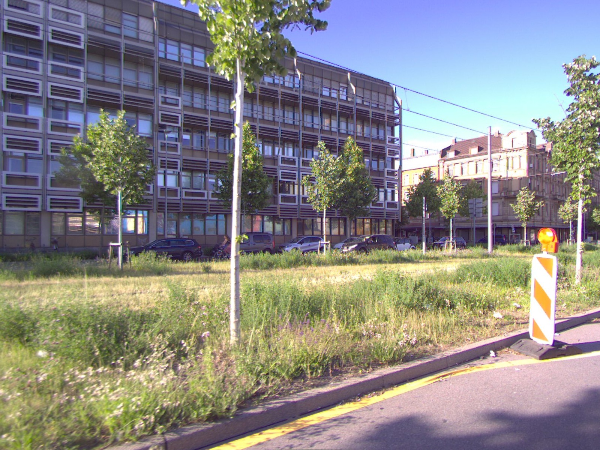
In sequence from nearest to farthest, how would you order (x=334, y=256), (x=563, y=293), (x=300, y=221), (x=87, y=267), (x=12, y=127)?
(x=563, y=293)
(x=87, y=267)
(x=334, y=256)
(x=12, y=127)
(x=300, y=221)

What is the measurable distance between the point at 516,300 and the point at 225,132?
6202 millimetres

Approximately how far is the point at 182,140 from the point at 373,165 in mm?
22829

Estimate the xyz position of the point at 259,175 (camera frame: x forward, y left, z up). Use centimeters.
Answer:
(2872, 312, 366)

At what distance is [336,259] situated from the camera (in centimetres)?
1696

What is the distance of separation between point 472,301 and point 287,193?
3581 centimetres

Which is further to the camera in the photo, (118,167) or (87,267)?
(118,167)

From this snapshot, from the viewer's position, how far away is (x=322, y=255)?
18.8m

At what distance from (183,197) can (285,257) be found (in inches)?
882

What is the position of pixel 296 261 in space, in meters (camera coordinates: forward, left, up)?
(15.78, 0.11, -1.49)

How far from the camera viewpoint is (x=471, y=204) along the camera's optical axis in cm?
4352

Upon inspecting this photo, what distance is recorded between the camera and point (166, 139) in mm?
34557

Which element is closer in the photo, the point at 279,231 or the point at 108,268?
the point at 108,268

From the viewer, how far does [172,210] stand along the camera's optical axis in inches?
1410

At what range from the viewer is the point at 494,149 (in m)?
65.7

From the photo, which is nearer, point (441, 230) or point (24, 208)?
point (24, 208)

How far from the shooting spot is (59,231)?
29268 millimetres

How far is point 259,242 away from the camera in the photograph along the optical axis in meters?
26.8

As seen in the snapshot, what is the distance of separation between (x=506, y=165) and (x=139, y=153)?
6603 cm

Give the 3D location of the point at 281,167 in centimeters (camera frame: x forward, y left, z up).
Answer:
(4009, 202, 600)

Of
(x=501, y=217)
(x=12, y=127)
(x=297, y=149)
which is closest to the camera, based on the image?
(x=12, y=127)

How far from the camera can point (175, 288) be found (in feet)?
21.2

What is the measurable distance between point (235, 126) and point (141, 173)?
12.4 metres
